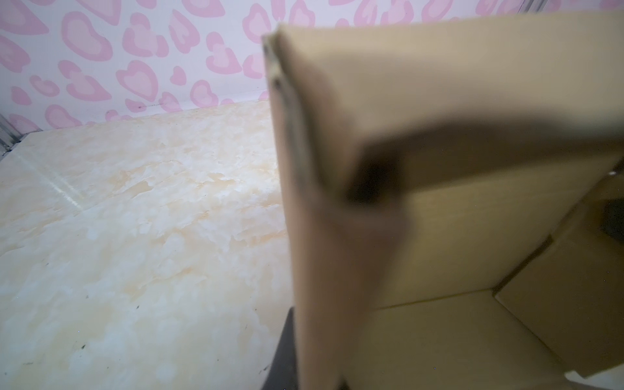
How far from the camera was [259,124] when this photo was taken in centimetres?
43.2

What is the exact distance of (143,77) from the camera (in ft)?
1.486

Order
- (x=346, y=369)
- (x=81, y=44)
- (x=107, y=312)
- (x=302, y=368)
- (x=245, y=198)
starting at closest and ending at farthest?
1. (x=302, y=368)
2. (x=346, y=369)
3. (x=107, y=312)
4. (x=245, y=198)
5. (x=81, y=44)

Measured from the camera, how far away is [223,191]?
32.1cm

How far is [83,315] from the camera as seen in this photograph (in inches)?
8.61

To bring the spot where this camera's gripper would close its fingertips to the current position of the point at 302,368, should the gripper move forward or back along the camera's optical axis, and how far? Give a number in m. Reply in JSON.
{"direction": "back", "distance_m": 0.017}

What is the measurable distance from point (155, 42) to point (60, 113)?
261 mm

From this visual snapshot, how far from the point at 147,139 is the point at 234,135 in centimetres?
16.5

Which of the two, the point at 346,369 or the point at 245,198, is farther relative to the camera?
the point at 245,198

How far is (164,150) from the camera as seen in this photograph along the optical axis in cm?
38.9

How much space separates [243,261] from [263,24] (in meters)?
0.437

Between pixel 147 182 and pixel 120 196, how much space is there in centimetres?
3.8

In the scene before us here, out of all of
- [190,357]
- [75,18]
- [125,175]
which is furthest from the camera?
[75,18]

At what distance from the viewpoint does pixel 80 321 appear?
0.707 ft

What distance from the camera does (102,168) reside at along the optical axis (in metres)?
0.364

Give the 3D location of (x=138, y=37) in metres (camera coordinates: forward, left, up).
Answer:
(0.410, 0.311, 0.277)

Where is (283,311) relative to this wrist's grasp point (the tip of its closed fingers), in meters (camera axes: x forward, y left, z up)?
(0.120, 0.019, -0.056)

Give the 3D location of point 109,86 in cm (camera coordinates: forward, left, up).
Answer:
(45.0, 40.2, 20.9)

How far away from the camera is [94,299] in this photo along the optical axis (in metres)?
0.228

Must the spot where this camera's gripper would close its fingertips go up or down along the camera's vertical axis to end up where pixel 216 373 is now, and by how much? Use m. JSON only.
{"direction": "down", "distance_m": 0.091}

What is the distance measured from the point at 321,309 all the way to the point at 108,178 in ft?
1.373

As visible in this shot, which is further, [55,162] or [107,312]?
[55,162]

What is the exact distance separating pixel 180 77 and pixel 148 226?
0.335 meters

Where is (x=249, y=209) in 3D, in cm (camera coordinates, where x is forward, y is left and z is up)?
(29.8, 7.5, -1.9)

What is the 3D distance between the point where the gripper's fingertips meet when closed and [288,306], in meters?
0.134

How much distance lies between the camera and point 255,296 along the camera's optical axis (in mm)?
224
